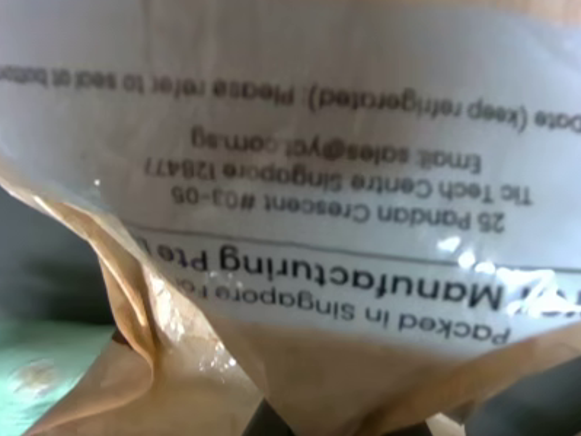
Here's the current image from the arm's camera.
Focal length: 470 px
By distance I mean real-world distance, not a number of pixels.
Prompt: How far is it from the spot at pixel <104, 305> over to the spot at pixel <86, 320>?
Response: About 0.4 in, straight-line.

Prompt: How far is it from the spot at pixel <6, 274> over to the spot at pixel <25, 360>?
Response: About 1.3 in, straight-line.

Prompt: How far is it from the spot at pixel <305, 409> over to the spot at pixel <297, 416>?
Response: About 0.2 in, straight-line.

